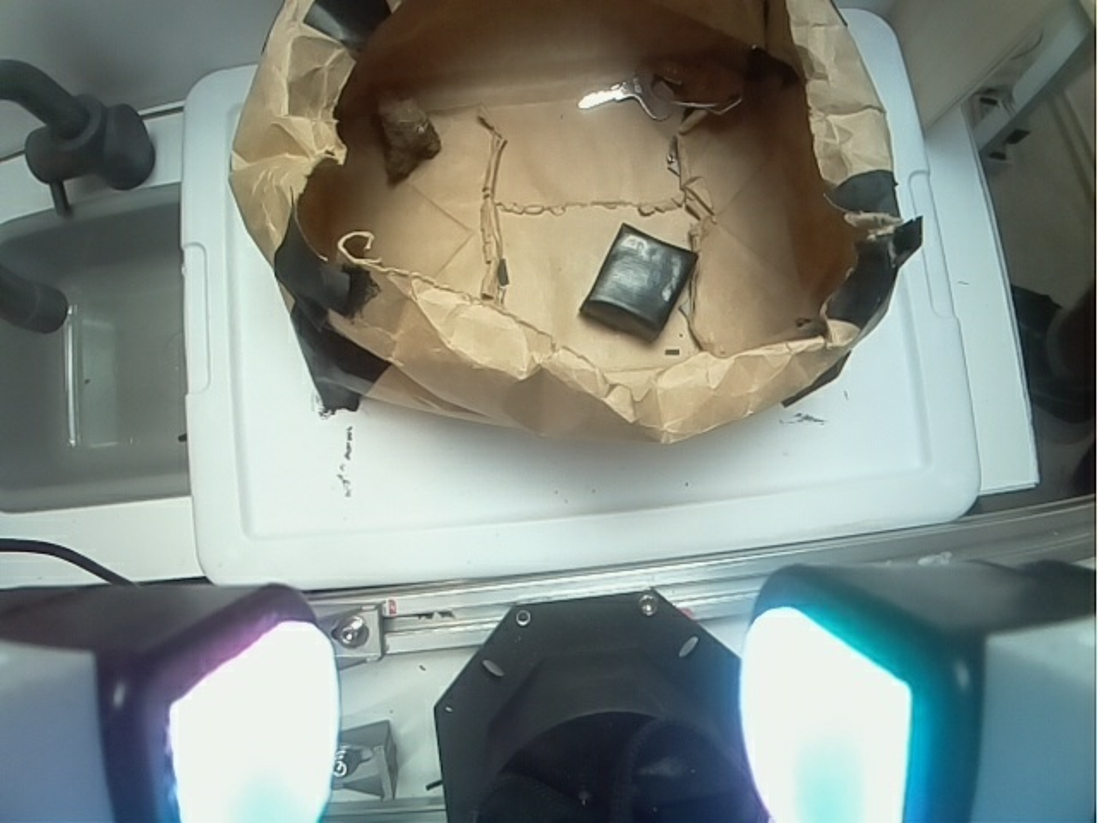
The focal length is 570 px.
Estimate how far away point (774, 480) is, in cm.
28.1
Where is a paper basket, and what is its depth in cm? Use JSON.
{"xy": [515, 369], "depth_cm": 18.3}
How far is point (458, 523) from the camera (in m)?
0.288
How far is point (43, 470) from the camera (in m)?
0.307
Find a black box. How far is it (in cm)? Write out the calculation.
Position in the image: (639, 278)
Edge pixels: (616, 330), (660, 241)
Size in the image = √((660 − 616)² + (330 − 241)²) = 99 px
Physical size ≈ 4.8 cm
Distance = focal length × physical size / size in the image = 570 × 4.8 / 99 = 27.6 cm
